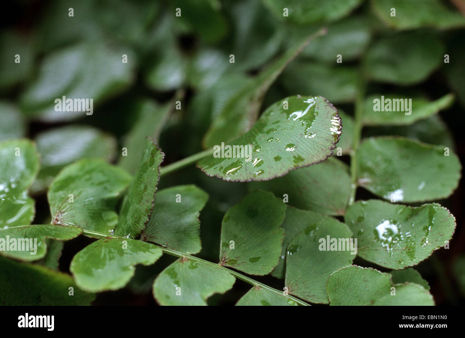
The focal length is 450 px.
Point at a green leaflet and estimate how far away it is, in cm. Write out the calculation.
Position in the image: (279, 141)
Edge pixels: (208, 175), (336, 114)
Apparent size = sqrt((336 - 208)**2 + (175 - 114)**2) = 142 px
Real size ~ 3.0 cm
Distance = focal length * real size / apparent size = 450 * 3.0 / 142 = 9.5 cm
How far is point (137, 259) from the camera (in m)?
0.091
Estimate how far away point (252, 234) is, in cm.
10.1
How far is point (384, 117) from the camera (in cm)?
13.4
